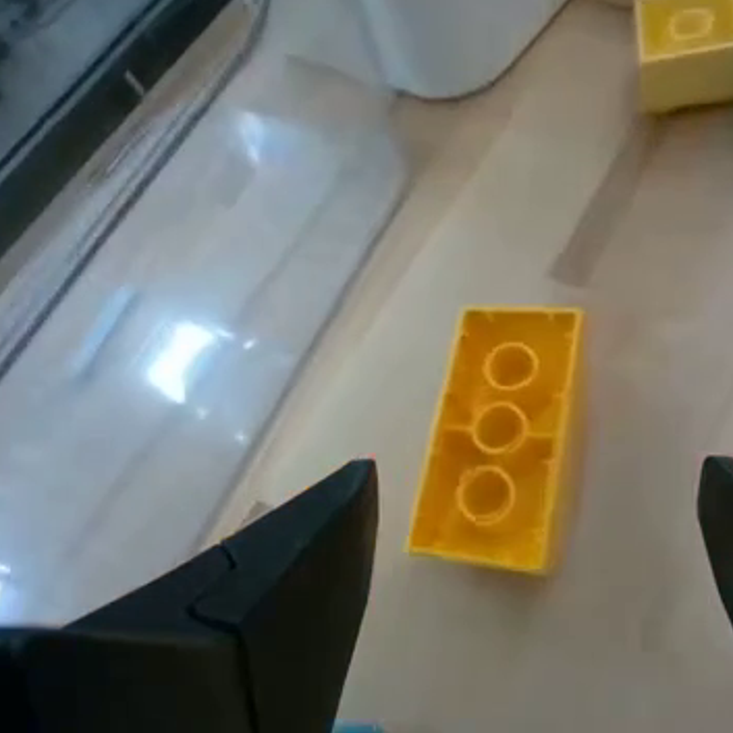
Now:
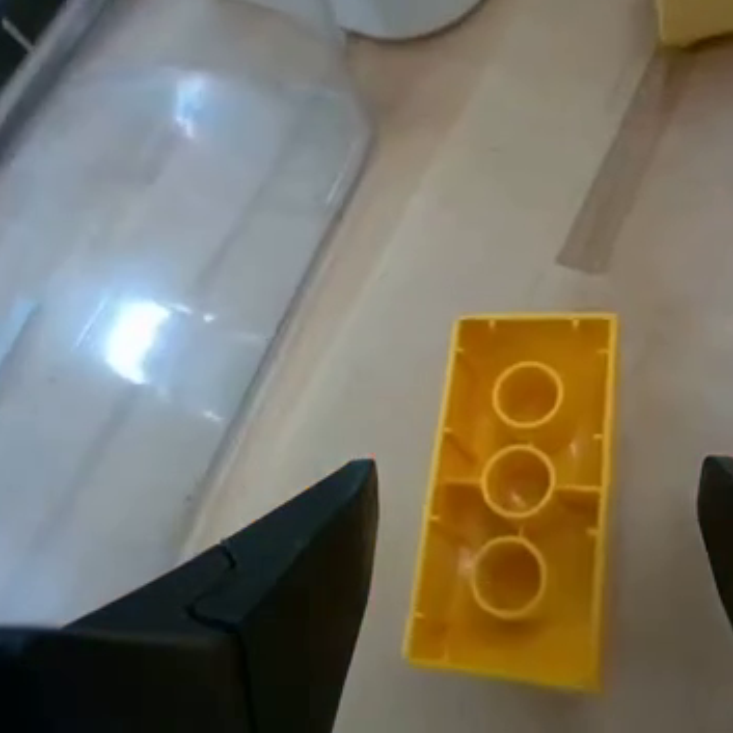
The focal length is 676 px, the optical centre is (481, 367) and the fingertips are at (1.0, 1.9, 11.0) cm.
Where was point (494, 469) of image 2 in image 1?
[482, 419]
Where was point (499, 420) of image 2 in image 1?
[488, 384]
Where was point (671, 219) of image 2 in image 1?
[641, 246]
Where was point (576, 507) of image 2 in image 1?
[539, 448]
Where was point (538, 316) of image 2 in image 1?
[523, 309]
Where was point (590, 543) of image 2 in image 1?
[544, 470]
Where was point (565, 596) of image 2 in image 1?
[527, 509]
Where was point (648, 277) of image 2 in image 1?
[620, 289]
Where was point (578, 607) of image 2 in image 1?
[535, 515]
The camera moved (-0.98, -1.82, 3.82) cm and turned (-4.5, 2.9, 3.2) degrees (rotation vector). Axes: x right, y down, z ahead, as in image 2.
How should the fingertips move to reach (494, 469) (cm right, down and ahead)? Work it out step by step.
Same point in image 1: (482, 419)
Lens distortion: small
Without the rotation = (482, 419) rotated by (4.5, -2.9, -3.2) degrees = (449, 367)
Parallax in y = 367 − 469 = -102 px
Pixels from centre = 367 − 367 = 0 px
Depth = (focal length × move down − pixels from centre × move ahead) ÷ parallax = (676 × (-1.82) − 0 × 3.82) ÷ (-102) = (-1230.32 − 0) ÷ (-102) = -1230.32 ÷ (-102) = 12.1 cm
Right of the camera = (x − centre x) × depth ÷ focal length = (494 − 481) × 12.1 ÷ 676 = 0.2 cm
Down from the camera = (y − centre y) × depth ÷ focal length = (469 − 367) × 12.1 ÷ 676 = 1.8 cm
Offset = (right, down, depth) − fingertips = (0.2, 1.8, 12.1) − (1.0, 1.9, 11.0) = (-0.8, -0.1, 1.1) cm
Between the fingers? maybe
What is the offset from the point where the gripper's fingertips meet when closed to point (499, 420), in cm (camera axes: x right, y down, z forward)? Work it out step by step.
Same point in image 1: (488, 384)
Lens distortion: small
Without the rotation = (488, 384) rotated by (4.5, -2.9, -3.2) degrees = (453, 331)
Parallax in y = 331 − 420 = -89 px
Pixels from centre = 331 − 367 = -36 px
Depth = (focal length × move down − pixels from centre × move ahead) ÷ parallax = (676 × (-1.82) − (-36) × 3.82) ÷ (-89) = (-1230.32 − (-137.52)) ÷ (-89) = -1092.8 ÷ (-89) = 12.3 cm
Right of the camera = (x − centre x) × depth ÷ focal length = (499 − 481) × 12.3 ÷ 676 = 0.3 cm
Down from the camera = (y − centre y) × depth ÷ focal length = (420 − 367) × 12.3 ÷ 676 = 1.0 cm
Offset = (right, down, depth) − fingertips = (0.3, 1.0, 12.3) − (1.0, 1.9, 11.0) = (-0.7, -0.9, 1.3) cm
Between the fingers? maybe
